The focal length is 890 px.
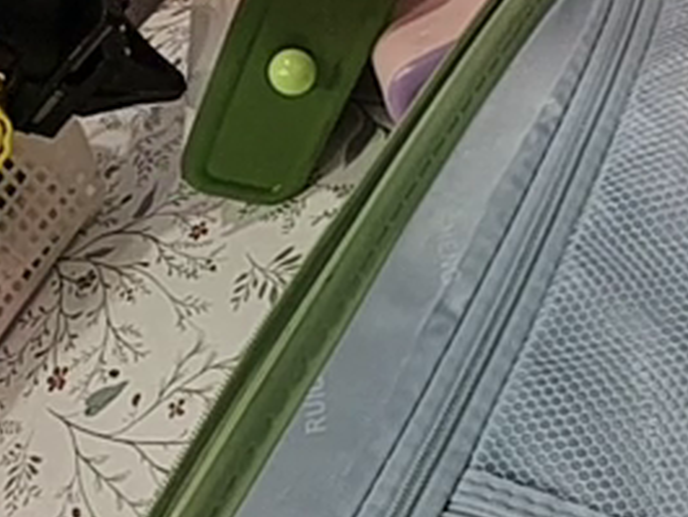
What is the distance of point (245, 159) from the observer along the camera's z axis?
19.05 inches

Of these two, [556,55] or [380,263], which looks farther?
[556,55]

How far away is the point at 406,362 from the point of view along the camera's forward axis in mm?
281

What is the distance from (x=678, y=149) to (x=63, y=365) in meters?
0.391

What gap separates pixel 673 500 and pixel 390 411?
0.091 meters

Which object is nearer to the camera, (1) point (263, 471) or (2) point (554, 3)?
(1) point (263, 471)

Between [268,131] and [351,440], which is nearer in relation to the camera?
[351,440]

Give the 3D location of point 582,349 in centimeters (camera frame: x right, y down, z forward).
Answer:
(7.6, 2.9, 27.2)

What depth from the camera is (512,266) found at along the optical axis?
0.292 meters

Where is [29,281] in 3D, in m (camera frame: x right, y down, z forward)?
(-0.209, 0.014, 0.563)

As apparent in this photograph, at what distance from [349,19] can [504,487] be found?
25.9 cm

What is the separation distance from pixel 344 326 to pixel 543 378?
0.067 metres

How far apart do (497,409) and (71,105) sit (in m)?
0.329

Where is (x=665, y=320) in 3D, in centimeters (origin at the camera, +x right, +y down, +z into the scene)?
(10.2, 1.9, 26.7)

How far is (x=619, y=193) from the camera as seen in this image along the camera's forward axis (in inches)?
11.58

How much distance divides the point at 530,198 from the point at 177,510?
15.7cm

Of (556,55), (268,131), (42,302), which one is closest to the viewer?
(556,55)

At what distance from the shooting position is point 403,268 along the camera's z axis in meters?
0.297

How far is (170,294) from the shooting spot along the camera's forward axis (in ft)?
1.704

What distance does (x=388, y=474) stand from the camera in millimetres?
263

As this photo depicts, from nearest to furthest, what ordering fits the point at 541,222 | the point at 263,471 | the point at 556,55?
the point at 263,471 → the point at 541,222 → the point at 556,55

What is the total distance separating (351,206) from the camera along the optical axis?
0.299 m

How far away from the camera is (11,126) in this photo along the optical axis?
19.33 inches
